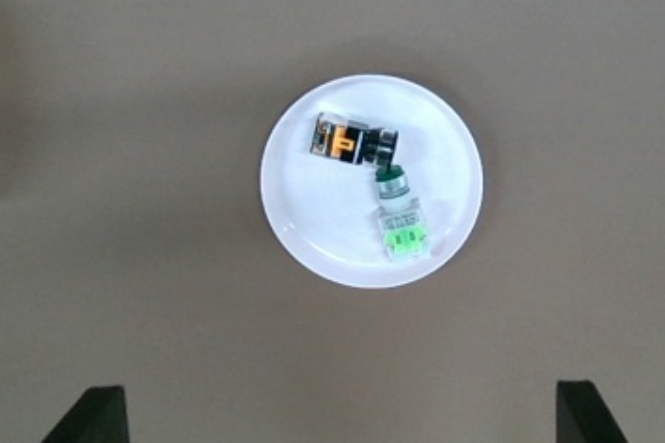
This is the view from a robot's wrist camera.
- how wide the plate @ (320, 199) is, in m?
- Around 0.183 metres.
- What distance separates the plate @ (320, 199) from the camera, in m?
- Around 0.619 metres.
